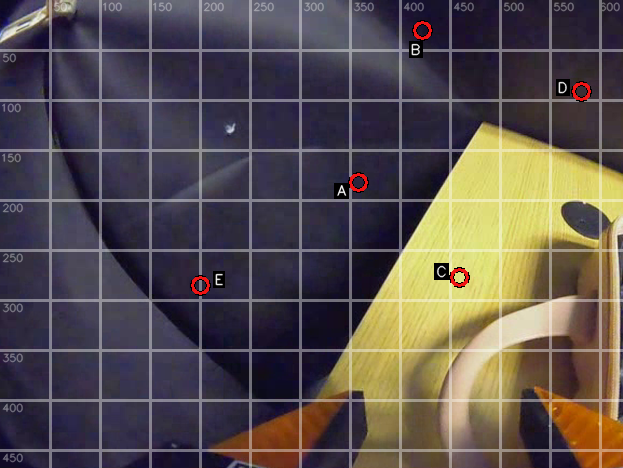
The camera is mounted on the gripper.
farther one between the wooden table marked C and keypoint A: keypoint A
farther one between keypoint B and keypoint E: keypoint E
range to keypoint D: 23.2 centimetres
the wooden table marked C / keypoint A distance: 20.7 centimetres
